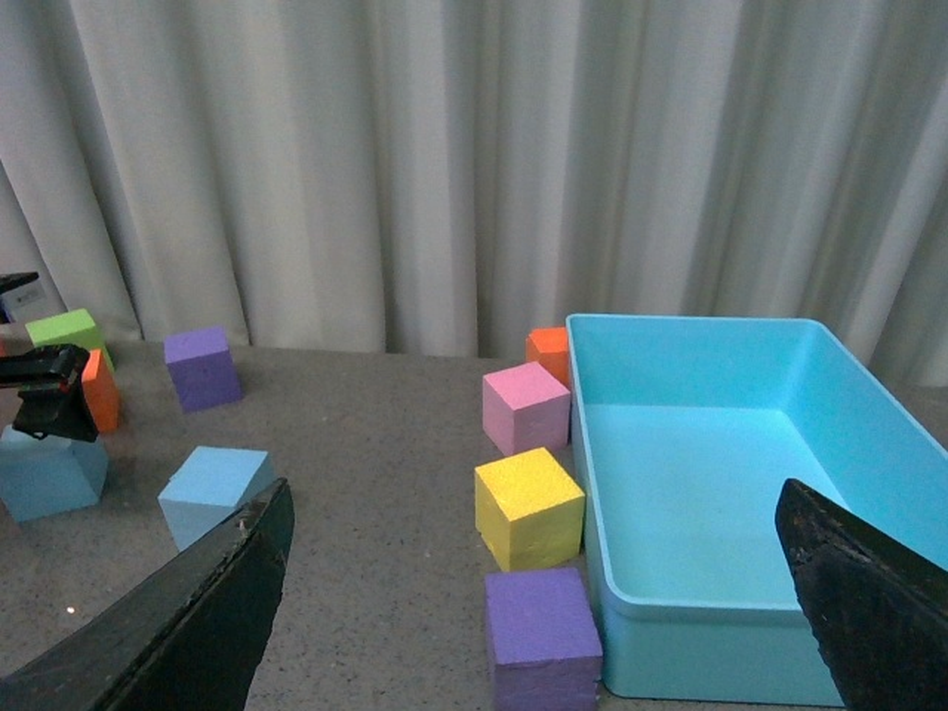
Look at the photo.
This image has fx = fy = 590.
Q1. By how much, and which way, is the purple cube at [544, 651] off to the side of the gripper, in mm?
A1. right by 28 mm

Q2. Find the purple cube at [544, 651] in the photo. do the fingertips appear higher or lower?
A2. higher

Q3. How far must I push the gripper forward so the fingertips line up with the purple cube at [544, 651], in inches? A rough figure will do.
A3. 5 in

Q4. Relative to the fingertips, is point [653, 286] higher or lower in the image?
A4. higher

